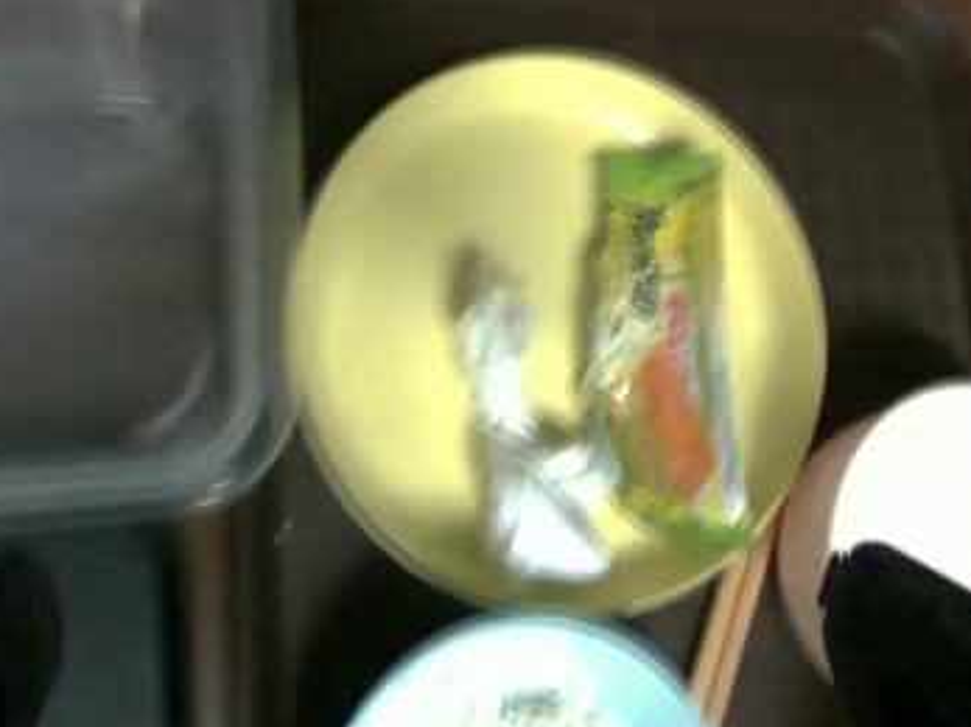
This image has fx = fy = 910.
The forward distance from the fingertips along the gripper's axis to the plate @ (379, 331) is 19.1 cm.
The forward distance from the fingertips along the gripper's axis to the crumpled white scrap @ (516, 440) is 17.0 cm.
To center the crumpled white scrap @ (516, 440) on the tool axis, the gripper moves 2.6 cm to the right and 10.6 cm down.
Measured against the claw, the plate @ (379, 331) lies left.
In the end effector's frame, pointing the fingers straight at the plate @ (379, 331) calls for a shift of 1.9 cm to the left and 7.7 cm down.
